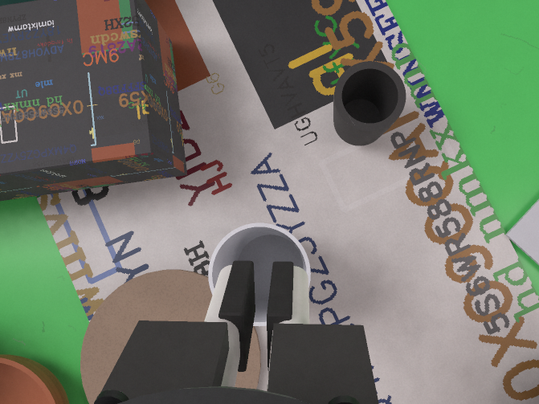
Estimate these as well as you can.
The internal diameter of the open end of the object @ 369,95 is 2.6 cm.
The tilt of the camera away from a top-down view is 8°.
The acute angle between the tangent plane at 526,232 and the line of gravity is 90°.
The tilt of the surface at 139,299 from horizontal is 0°.
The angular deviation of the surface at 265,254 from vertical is 90°.
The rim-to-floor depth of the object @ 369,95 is 3.6 cm.
